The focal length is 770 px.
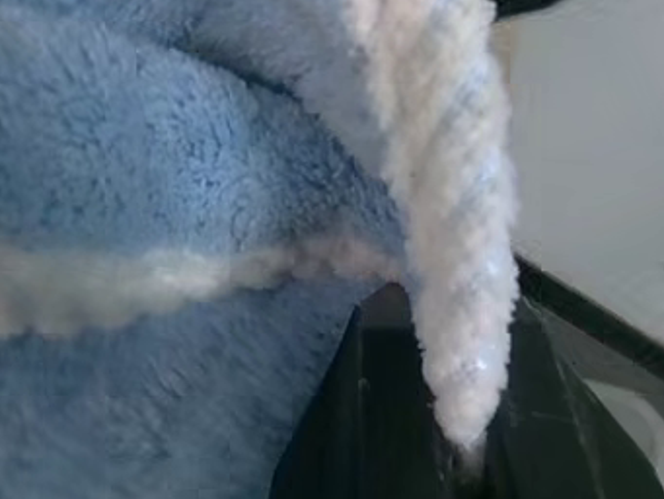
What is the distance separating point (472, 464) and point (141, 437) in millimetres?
39

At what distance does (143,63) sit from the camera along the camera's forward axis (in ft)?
0.25

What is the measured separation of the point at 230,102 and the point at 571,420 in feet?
0.15

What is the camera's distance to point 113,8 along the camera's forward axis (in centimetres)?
7.5

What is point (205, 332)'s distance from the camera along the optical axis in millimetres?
86

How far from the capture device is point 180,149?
3.13 inches

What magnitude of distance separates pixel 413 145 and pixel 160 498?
4.7cm

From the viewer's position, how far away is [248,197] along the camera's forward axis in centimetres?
8.6

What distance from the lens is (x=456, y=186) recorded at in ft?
0.22

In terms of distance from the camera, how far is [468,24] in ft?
0.22

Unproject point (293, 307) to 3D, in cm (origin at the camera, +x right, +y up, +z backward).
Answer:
(-0.4, -0.7, -8.8)

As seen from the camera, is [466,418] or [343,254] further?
[343,254]

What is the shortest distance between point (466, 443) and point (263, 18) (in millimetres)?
47

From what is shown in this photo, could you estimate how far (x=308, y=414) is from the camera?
68 mm

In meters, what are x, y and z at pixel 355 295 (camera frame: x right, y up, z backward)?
(0.003, -0.005, -0.088)

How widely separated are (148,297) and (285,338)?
0.02 meters

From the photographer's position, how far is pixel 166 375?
86 millimetres

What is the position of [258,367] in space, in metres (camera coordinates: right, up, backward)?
(-0.008, -0.013, -0.086)

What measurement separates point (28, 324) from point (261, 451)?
2.8 cm
